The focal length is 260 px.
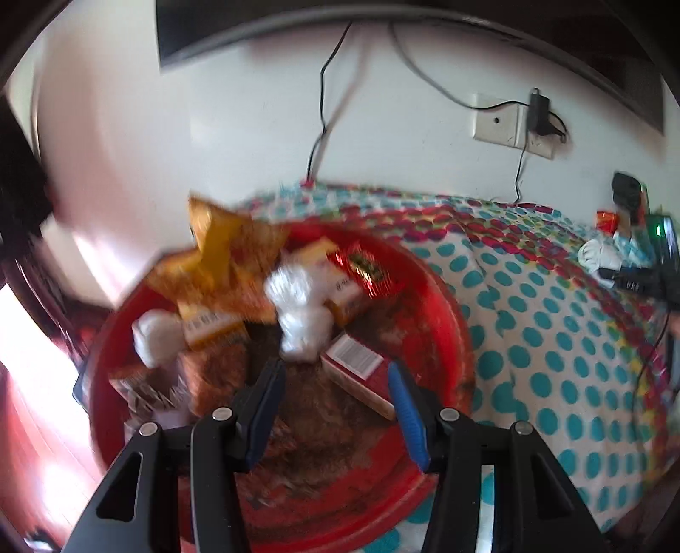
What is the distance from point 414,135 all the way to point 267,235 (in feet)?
1.05

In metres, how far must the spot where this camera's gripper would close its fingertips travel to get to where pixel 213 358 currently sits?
0.08

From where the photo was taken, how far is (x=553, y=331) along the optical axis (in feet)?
0.65

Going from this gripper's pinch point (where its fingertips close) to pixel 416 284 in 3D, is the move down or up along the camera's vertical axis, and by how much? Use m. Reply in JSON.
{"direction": "up", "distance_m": 0.043}

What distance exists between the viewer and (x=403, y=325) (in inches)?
8.75

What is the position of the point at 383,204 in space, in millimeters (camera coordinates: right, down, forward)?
(76, -142, 397)

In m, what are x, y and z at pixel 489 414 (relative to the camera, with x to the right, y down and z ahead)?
(0.110, 0.086, 0.148)

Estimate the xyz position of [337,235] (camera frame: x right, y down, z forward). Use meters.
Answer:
(0.002, -0.064, 0.281)

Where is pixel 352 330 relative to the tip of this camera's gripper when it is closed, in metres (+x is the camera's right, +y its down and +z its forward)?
(0.015, -0.003, 0.092)

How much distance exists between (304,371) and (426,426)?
13.9 cm

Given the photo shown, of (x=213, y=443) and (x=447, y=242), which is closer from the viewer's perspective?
(x=213, y=443)

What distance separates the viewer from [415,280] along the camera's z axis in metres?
0.23

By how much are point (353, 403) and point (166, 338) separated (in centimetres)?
15.2

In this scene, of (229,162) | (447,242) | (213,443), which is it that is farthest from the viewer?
(229,162)

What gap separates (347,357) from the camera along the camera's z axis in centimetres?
16.9

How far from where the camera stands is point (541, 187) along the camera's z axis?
361 millimetres

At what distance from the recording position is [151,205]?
55.3 centimetres

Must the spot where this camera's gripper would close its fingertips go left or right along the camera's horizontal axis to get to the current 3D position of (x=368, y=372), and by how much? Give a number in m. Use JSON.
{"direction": "right", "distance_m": 0.021}

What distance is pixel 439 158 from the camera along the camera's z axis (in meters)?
0.39

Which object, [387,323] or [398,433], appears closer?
[398,433]

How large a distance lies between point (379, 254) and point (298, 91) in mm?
333

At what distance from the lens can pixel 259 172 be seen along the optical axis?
0.47m

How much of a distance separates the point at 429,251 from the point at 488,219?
6.32 inches

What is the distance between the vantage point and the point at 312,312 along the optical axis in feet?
0.62

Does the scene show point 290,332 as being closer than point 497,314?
Yes

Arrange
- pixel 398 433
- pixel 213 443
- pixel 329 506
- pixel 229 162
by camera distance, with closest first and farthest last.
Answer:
1. pixel 213 443
2. pixel 329 506
3. pixel 398 433
4. pixel 229 162

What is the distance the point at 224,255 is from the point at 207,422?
15.2cm
